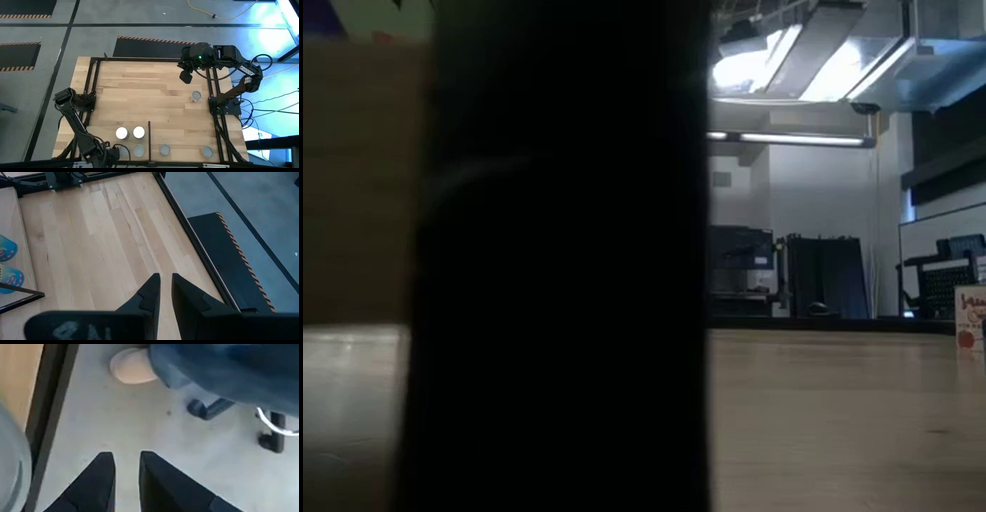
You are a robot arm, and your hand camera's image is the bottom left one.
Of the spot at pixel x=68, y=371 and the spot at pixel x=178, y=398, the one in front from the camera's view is the spot at pixel x=68, y=371.
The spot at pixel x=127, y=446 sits 1.2 m from the camera.
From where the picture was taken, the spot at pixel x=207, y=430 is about 1.4 m away.
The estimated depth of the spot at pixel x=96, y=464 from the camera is 0.1 m.
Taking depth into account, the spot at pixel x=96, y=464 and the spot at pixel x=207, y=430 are 1.3 m apart.
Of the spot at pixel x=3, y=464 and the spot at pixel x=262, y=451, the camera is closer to the spot at pixel x=3, y=464.
